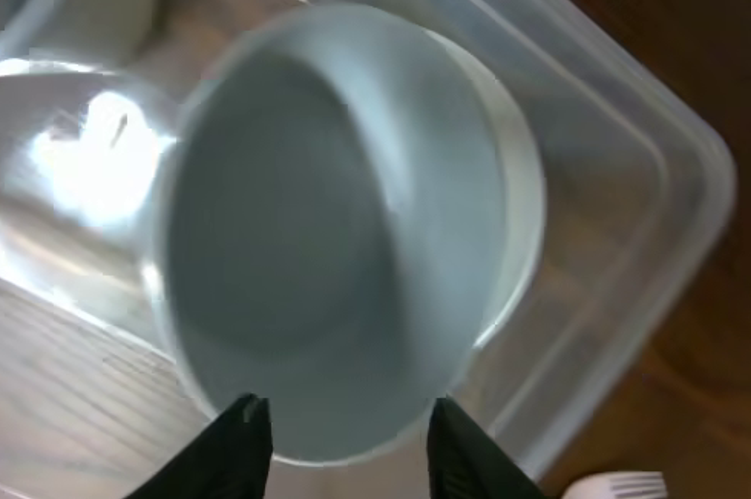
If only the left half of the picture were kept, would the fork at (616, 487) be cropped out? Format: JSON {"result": "yes"}
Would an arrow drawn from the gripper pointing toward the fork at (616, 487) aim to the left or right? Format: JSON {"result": "right"}
